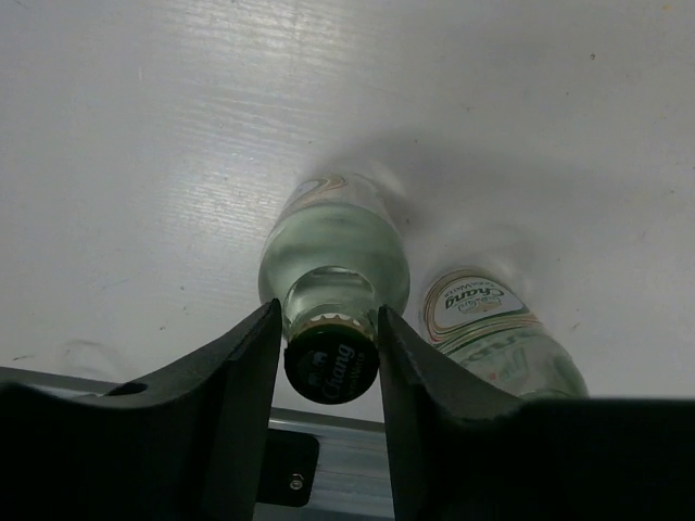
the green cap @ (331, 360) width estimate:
2.7 centimeters
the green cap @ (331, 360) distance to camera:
12.0 centimeters
